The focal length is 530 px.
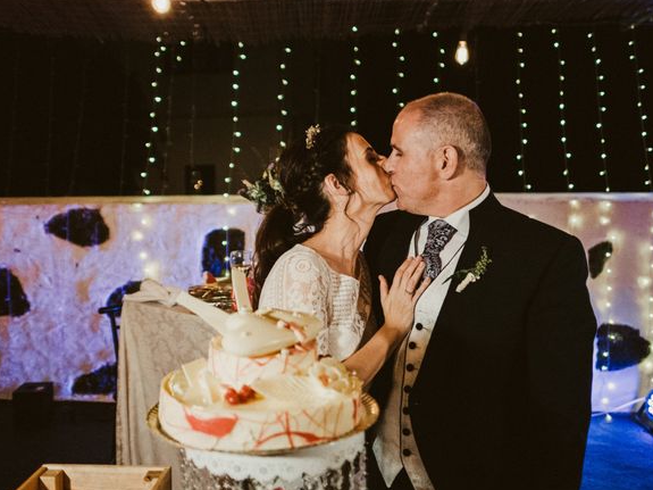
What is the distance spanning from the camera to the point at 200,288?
3951 millimetres

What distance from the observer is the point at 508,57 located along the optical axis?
5.68 metres

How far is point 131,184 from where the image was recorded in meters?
5.81

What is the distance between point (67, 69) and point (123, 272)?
2.37 meters

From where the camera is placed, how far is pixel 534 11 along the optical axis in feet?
17.5

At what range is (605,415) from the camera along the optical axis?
16.8 ft

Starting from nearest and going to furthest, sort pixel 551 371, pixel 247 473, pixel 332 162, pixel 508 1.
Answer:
pixel 247 473 → pixel 551 371 → pixel 332 162 → pixel 508 1

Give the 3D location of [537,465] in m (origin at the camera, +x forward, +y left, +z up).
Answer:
(1.90, -0.74, -0.78)

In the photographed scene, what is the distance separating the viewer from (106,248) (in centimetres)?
540

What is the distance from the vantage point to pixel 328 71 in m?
5.77

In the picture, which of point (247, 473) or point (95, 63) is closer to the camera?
point (247, 473)

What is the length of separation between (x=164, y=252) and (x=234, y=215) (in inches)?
32.1

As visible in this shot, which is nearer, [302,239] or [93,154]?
[302,239]

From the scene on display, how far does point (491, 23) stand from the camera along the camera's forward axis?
561cm

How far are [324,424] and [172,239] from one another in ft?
14.7

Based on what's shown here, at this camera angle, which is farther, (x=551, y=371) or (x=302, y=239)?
(x=302, y=239)

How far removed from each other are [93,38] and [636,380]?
6.67 m

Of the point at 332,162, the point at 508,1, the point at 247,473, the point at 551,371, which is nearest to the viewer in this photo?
the point at 247,473

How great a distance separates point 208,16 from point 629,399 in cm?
560

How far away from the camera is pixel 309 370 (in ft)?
4.34

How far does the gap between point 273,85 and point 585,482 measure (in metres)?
4.61

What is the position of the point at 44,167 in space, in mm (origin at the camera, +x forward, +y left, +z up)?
(5812, 3082, 845)

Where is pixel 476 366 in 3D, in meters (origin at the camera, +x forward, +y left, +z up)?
(1.92, -0.54, -0.43)
